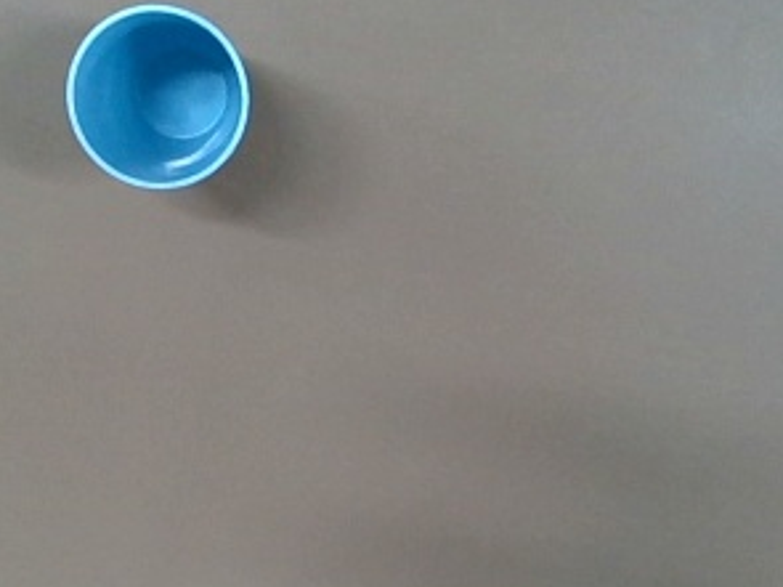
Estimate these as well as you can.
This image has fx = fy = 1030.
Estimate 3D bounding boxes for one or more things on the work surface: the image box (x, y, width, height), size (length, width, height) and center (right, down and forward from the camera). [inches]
- blue cup: [66, 5, 183, 184]; [3.3, 3.0, 3.3]; [-4.3, -3.8, 19.8] in

